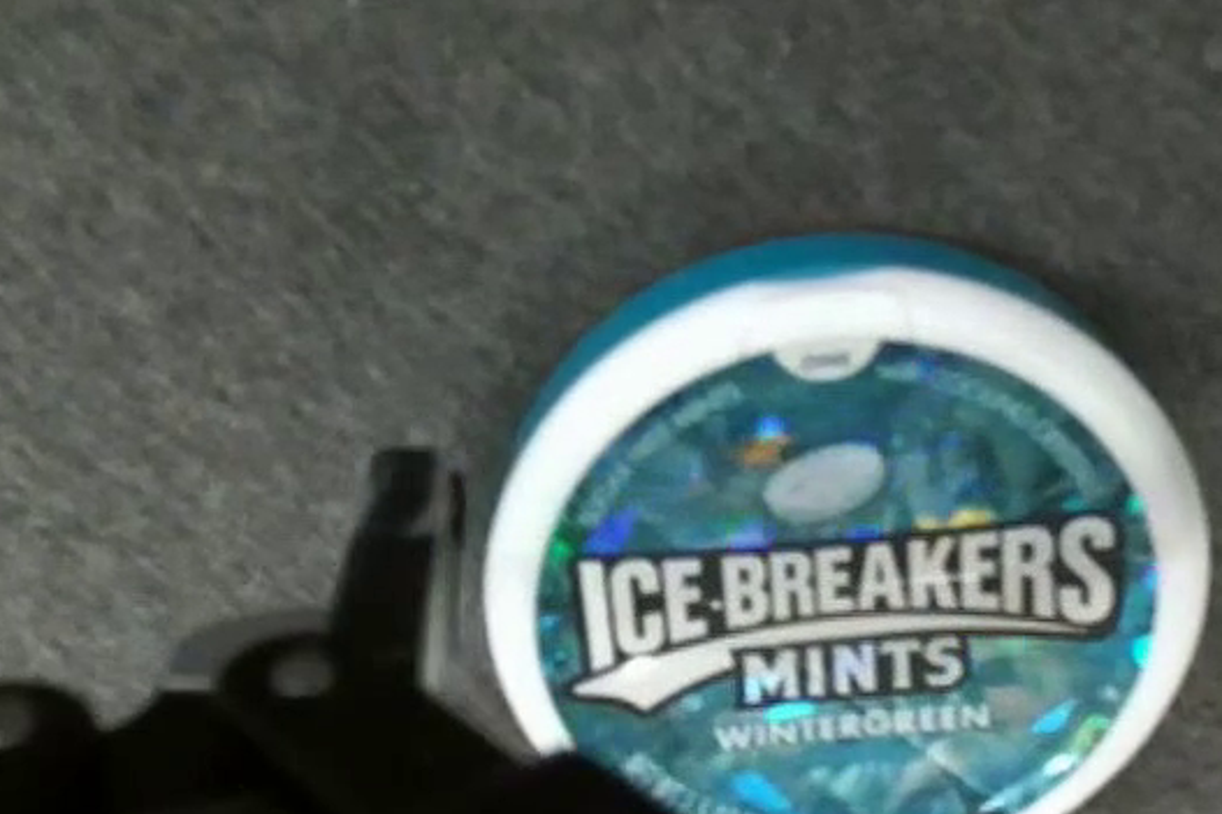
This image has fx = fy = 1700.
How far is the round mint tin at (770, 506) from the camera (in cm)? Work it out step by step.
True size ~ 7.8 cm
Edge pixels: (550, 386), (1158, 719)
Size in the image = sqrt((1158 - 550)**2 + (719 - 386)**2) = 693 px
Distance from the camera = focal length * true size / size in the image = 1700 * 7.8 / 693 = 19.1 cm
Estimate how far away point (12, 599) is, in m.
0.202
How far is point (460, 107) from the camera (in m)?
0.178
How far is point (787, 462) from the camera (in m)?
0.178
